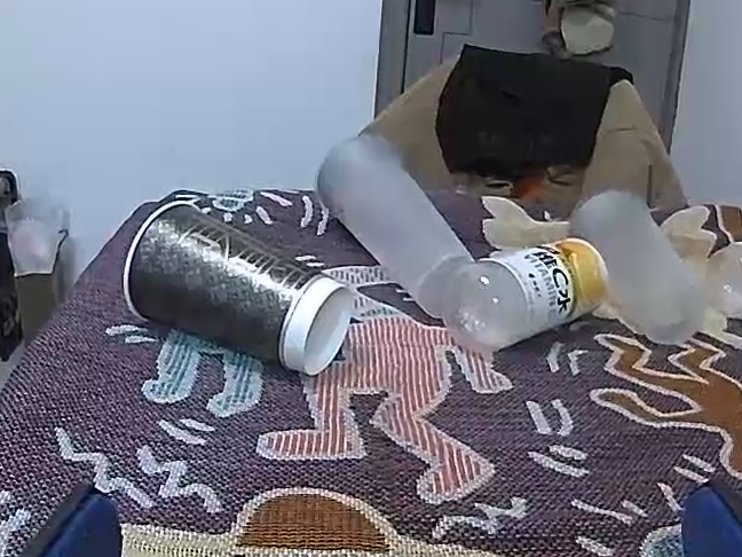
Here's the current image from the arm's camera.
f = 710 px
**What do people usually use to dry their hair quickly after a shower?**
A hair dryer

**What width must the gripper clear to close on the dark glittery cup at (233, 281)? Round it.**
About 7 cm.

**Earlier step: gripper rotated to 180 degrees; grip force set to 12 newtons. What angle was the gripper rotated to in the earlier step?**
The gripper was rotated to 180 degrees.

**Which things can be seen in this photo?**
There is a dark cup with a white lid, a labelled bottle, frosted translucent containers, a patterned cloth and a chair with something black over its back.

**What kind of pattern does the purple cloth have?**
It has cartoon-like figures and squiggly lines with pale outlines.

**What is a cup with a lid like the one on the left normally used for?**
It is normally used for holding a drink, such as coffee, without spilling it.

